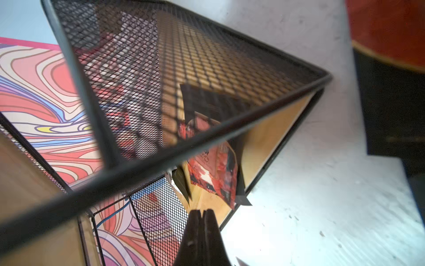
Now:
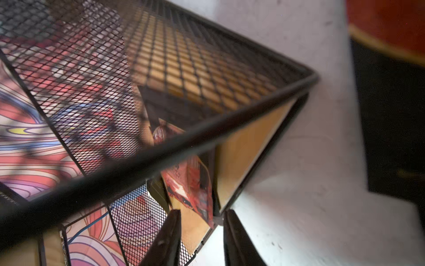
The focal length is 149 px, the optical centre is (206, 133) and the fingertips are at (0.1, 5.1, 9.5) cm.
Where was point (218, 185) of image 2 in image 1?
[242, 167]
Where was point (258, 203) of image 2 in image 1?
[278, 181]
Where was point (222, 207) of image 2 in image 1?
[247, 186]
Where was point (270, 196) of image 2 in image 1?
[290, 173]
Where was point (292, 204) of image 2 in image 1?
[308, 177]
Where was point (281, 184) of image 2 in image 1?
[299, 161]
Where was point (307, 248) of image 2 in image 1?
[320, 214]
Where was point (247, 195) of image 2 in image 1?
[268, 175]
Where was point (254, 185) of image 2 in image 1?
[276, 166]
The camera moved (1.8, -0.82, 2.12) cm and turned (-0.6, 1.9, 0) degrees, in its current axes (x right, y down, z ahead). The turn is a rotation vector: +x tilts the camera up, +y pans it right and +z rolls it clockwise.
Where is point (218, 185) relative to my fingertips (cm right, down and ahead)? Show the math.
Match in image 1: (242, 167)
Lens distortion: small
Corrected for the turn = (242, 167) rotated by (0.6, -1.9, 0) degrees = (237, 165)
Shift in y = 165 - 185 = -20 px
Pixels from centre = 165 - 133 = 32 px
Depth = (focal length * move down - pixels from centre * move ahead) / shift = (149 * (-0.82) - 32 * 2.12) / (-20) = (-122.18 - 67.84) / (-20) = -190.02 / (-20) = 9.5 cm
Right of the camera: about 0.7 cm
Down from the camera: about 3.1 cm
Offset = (right, down, depth) - fingertips = (0.7, 3.1, 9.5) - (0.1, 5.1, 9.5) = (0.6, -2.0, 0.0) cm
Between the fingers? maybe
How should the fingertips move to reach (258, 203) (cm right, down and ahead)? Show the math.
Match in image 1: (278, 181)
Lens distortion: small
Corrected for the turn = (278, 181) rotated by (0.6, -1.9, 0) degrees = (272, 179)
Shift in y = 179 - 203 = -24 px
Pixels from centre = 179 - 133 = 46 px
Depth = (focal length * move down - pixels from centre * move ahead) / shift = (149 * (-0.82) - 46 * 2.12) / (-24) = (-122.18 - 97.52) / (-24) = -219.7 / (-24) = 9.2 cm
Right of the camera: about 3.2 cm
Down from the camera: about 4.1 cm
Offset = (right, down, depth) - fingertips = (3.2, 4.1, 9.2) - (0.1, 5.1, 9.5) = (3.1, -1.0, -0.3) cm
Between the fingers? maybe
